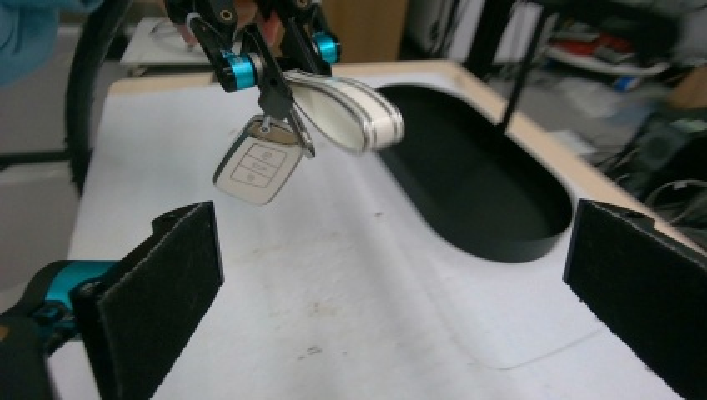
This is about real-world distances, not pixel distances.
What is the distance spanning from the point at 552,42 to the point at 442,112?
8.194 ft

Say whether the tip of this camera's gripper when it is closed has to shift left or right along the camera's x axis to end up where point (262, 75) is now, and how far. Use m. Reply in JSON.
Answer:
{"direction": "left", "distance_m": 0.051}

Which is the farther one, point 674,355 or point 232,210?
point 232,210

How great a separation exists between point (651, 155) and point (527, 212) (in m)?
1.31

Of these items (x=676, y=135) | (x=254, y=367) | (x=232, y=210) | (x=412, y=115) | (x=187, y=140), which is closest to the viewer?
(x=254, y=367)

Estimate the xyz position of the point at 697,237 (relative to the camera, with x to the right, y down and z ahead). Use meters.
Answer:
(1.273, 0.135, 1.325)

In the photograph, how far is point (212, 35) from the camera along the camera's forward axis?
0.542ft

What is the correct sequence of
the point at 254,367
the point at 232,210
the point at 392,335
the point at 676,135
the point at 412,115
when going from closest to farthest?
the point at 254,367, the point at 392,335, the point at 232,210, the point at 412,115, the point at 676,135

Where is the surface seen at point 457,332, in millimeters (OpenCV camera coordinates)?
(78, 97, 266)

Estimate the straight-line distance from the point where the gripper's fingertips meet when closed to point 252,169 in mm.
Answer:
126

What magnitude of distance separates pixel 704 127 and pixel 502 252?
1.42 m

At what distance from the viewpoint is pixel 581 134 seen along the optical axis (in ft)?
6.20

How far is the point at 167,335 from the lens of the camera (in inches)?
2.71

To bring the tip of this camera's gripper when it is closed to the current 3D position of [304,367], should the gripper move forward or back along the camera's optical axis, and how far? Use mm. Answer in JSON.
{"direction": "forward", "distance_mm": 125}

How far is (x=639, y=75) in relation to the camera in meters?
2.35

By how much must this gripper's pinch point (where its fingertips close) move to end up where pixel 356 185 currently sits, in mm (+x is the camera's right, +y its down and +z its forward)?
(-5, -24, 267)

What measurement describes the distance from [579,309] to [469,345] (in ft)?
0.35

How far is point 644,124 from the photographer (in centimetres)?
132.3

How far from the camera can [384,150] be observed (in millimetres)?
395

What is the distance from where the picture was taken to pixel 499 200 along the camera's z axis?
0.38m

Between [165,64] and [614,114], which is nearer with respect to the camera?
[165,64]

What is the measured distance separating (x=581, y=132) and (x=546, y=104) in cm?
30.5

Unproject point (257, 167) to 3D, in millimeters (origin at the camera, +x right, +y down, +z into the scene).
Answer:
(-56, -20, 215)

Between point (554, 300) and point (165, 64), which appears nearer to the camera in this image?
point (554, 300)

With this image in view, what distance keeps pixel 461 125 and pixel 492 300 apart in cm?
26.9

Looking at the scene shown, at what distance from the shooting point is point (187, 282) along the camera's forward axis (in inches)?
3.02

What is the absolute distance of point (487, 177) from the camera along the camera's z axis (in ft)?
1.35
